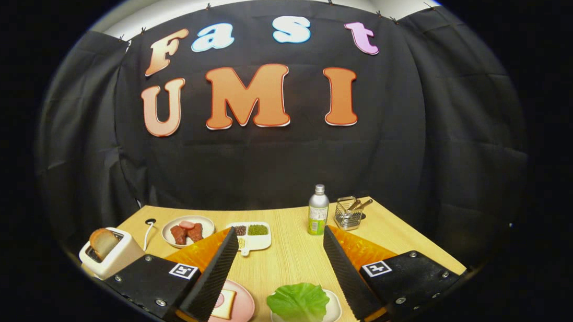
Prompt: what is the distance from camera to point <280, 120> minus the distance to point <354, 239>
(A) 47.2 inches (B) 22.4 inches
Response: (B) 22.4 inches

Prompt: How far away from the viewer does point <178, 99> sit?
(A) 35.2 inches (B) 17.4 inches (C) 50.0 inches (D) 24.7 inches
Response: (D) 24.7 inches

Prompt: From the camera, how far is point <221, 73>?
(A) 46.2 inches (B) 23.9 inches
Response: (B) 23.9 inches

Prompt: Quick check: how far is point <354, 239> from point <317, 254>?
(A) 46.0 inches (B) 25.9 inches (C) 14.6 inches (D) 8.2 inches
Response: (C) 14.6 inches

